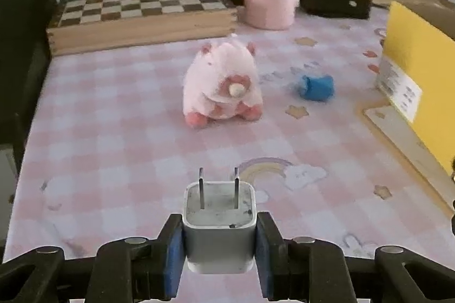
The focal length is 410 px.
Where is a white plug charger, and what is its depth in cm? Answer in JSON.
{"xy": [219, 234], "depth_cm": 12.9}
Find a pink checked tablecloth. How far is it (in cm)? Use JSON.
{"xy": [125, 142], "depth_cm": 40.2}
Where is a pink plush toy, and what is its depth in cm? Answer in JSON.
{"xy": [222, 85], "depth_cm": 36.6}
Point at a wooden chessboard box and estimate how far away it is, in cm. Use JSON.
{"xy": [141, 17], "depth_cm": 56.9}
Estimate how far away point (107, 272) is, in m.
0.08
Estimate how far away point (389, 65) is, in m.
0.46
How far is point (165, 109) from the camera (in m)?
0.45
